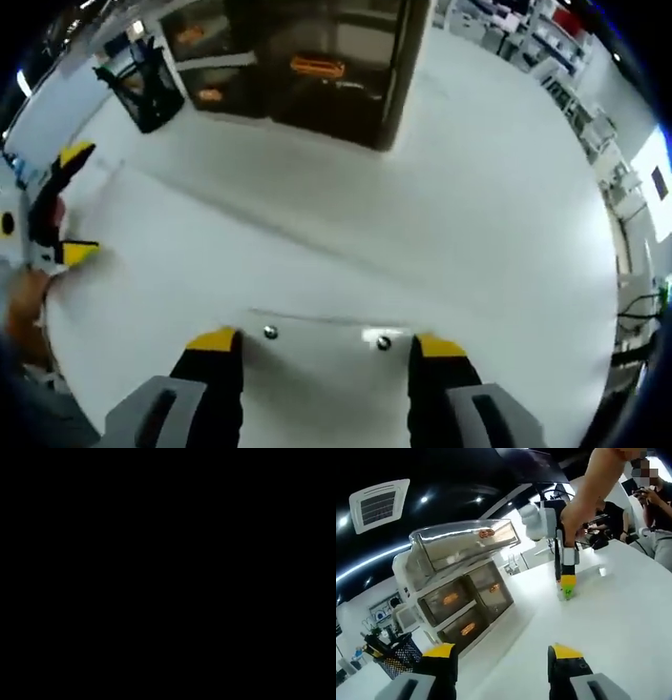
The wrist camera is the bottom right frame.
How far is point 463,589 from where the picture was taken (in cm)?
26.8

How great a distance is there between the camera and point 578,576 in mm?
326

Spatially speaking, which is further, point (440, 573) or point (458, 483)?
point (458, 483)

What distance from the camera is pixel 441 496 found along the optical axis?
2383 millimetres

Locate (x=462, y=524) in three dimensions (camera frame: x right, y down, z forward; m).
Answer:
(-0.060, -0.073, 0.177)

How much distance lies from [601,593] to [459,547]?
24.5cm

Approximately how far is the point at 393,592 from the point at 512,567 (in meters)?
4.631

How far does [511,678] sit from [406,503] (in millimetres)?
3014

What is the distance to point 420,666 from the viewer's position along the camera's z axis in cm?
5.9

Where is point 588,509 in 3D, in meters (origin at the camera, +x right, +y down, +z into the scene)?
(0.156, -0.123, 0.186)

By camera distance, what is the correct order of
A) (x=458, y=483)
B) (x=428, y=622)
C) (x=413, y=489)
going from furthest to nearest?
(x=458, y=483), (x=413, y=489), (x=428, y=622)

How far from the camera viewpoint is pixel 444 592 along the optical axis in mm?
235

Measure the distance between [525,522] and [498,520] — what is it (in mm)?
55

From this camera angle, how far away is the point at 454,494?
259.4 cm

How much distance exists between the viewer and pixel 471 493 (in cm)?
290.5

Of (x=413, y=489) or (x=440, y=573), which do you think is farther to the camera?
(x=413, y=489)

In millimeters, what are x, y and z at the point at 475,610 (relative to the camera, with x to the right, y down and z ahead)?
(-62, 78, 273)

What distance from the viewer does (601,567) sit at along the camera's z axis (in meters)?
0.286

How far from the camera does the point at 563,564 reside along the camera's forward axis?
22.8cm

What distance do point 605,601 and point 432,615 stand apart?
0.298 meters

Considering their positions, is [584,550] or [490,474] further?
[490,474]

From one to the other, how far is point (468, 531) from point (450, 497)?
3273 millimetres

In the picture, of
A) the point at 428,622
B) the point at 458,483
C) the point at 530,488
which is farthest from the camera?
the point at 530,488
